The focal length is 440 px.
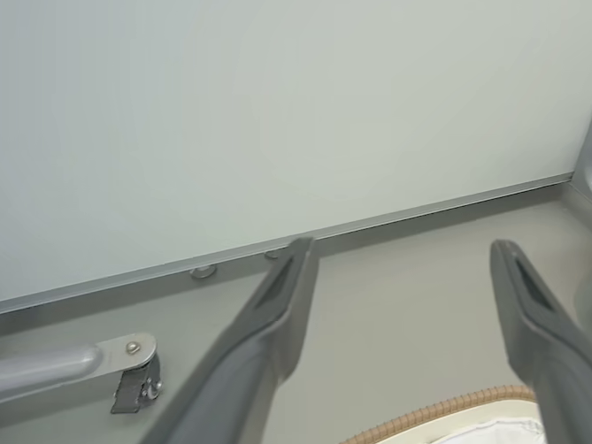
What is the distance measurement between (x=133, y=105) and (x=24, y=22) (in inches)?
4.21

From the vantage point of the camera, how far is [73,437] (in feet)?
1.756

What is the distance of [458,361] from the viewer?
0.529m

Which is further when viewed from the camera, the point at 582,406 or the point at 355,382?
the point at 355,382

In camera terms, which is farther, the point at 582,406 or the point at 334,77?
the point at 334,77

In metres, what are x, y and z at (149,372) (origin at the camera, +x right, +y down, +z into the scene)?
(-0.162, 0.170, 0.529)

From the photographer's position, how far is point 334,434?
0.488 m

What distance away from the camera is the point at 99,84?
46.3 centimetres

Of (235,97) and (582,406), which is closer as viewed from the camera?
(582,406)

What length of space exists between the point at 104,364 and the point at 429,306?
0.406 metres

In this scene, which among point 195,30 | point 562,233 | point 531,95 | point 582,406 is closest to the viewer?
point 582,406

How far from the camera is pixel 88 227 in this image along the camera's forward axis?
1.830 ft

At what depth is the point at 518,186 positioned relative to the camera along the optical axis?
67.7cm

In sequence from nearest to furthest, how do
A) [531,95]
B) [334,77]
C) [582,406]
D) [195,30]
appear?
[582,406] < [195,30] < [334,77] < [531,95]

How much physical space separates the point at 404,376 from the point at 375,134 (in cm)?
31.2

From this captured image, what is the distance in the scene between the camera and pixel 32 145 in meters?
0.487

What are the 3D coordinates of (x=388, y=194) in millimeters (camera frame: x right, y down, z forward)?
(136, -42, 626)

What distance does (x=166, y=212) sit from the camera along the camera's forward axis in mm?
568

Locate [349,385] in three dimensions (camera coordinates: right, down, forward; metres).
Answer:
(0.067, 0.201, 0.530)

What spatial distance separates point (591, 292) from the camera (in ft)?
1.894

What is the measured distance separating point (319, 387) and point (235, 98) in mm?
351

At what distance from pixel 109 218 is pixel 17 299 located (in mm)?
165

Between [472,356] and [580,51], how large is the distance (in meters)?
0.454
